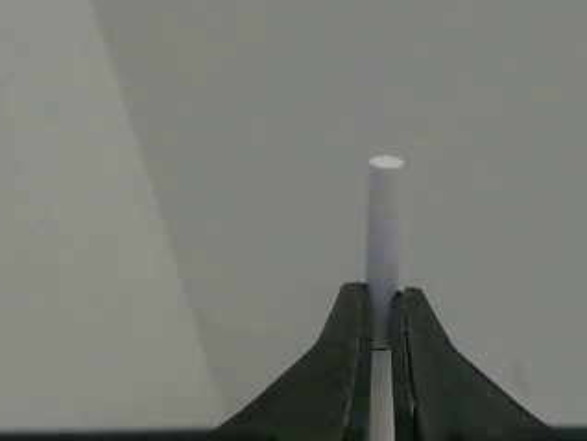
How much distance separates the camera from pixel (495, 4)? 39.9 cm.
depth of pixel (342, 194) 54.7 cm.
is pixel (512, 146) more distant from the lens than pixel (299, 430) Yep.
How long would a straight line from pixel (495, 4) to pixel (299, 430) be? 36.9 cm.
